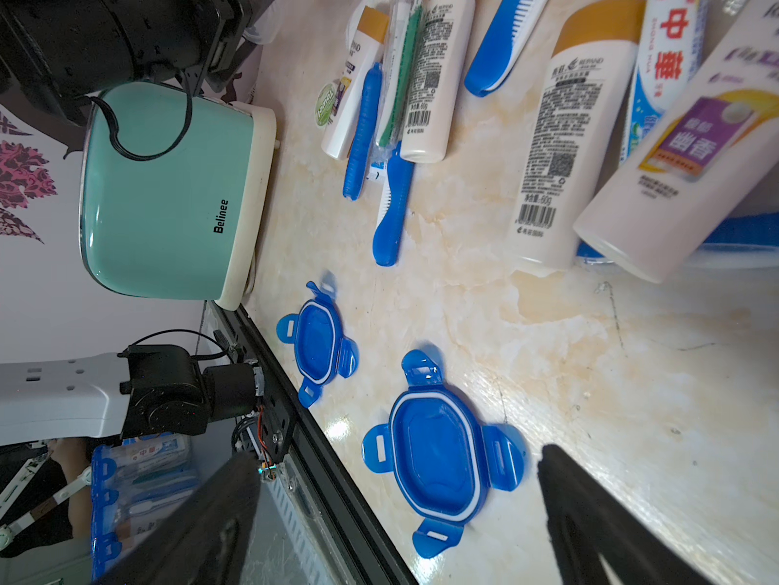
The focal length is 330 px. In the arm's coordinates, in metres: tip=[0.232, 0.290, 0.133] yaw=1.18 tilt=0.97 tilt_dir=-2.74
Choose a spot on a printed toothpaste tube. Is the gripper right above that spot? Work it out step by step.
Printed toothpaste tube: at (660, 65)
Where the gripper would land: (560, 408)
Error right in the picture: about 0.060 m
Error up in the picture: about 0.143 m
Picture right, in the arm's axes = (cos(yaw), sin(yaw)) = (cos(1.18), sin(1.18)) = (0.381, 0.925)
Picture up, in the arm's axes = (-sin(yaw), cos(yaw)) = (-0.925, 0.381)
Move = error right * picture right + error up * picture up = 0.060 * (0.381, 0.925) + 0.143 * (-0.925, 0.381) = (-0.109, 0.110) m
Target = tip + move = (0.232, 0.290) + (-0.109, 0.110) = (0.123, 0.400) m
Distance to move = sqrt((-0.109)^2 + 0.110^2) = 0.155 m
Lined up (within 0.02 m)? 0.155 >= 0.02, so no
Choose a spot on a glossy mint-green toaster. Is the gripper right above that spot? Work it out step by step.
Glossy mint-green toaster: at (164, 203)
Where the gripper would land: (560, 408)
Error right in the picture: about -0.395 m
Error up in the picture: about 0.179 m
Picture right, in the arm's axes = (cos(yaw), sin(yaw)) = (cos(1.18), sin(1.18)) = (0.381, 0.925)
Picture up, in the arm's axes = (-sin(yaw), cos(yaw)) = (-0.925, 0.381)
Move = error right * picture right + error up * picture up = -0.395 * (0.381, 0.925) + 0.179 * (-0.925, 0.381) = (-0.316, -0.297) m
Target = tip + move = (0.232, 0.290) + (-0.316, -0.297) = (-0.084, -0.007) m
Distance to move = sqrt((-0.316)^2 + (-0.297)^2) = 0.434 m
Lined up (within 0.02 m)? 0.434 >= 0.02, so no
